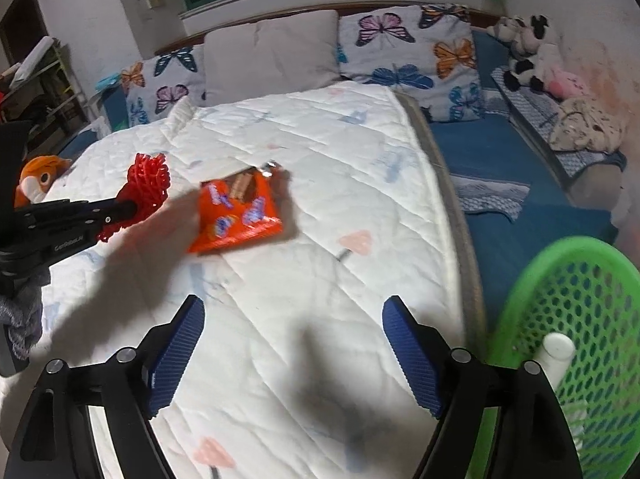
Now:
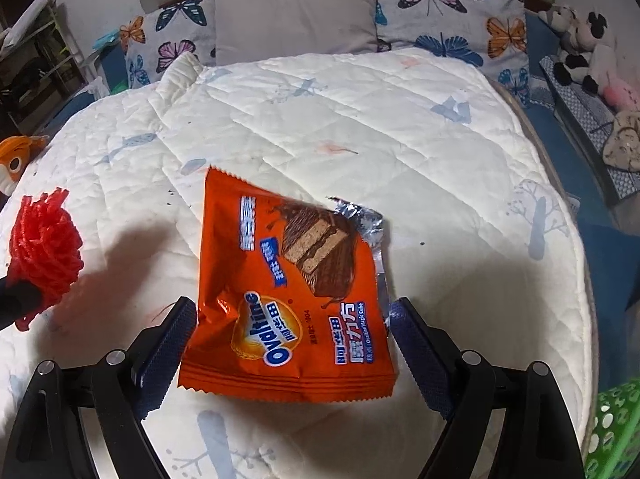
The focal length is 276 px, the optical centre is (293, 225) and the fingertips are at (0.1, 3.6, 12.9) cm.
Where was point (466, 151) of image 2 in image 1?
[353, 137]
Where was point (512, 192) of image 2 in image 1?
[381, 154]
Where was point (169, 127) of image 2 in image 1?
[176, 146]
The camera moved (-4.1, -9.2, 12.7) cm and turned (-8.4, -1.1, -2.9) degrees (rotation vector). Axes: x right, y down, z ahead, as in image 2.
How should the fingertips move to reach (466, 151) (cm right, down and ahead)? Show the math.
Same point in image 1: (353, 137)
Lens distortion: too large to triangulate
Depth ≈ 16.7 cm
Right of the camera ≈ 12.6 cm
Down from the camera ≈ -5.4 cm
From the fingertips = (right, down, depth) − fingertips = (12.6, -5.4, 16.7) − (0.1, 3.6, 12.9) = (12.5, -9.0, 3.8) cm
Between the fingers? no
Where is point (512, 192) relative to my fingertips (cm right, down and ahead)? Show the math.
Same point in image 1: (381, 154)
Lens distortion: too large to triangulate
Depth ≈ 14.0 cm
Right of the camera ≈ 14.7 cm
Down from the camera ≈ -2.2 cm
From the fingertips = (right, down, depth) − fingertips = (14.7, -2.2, 14.0) − (0.1, 3.6, 12.9) = (14.6, -5.8, 1.1) cm
Between the fingers? no
